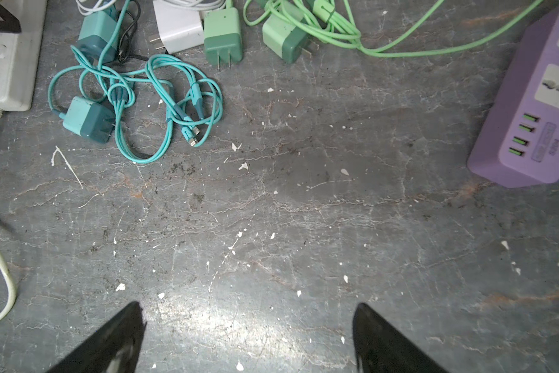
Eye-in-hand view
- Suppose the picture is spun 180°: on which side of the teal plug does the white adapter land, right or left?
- left
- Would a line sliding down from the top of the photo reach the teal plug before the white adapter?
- no
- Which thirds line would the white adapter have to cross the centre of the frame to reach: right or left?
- right
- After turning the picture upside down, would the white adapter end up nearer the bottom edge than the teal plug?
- yes
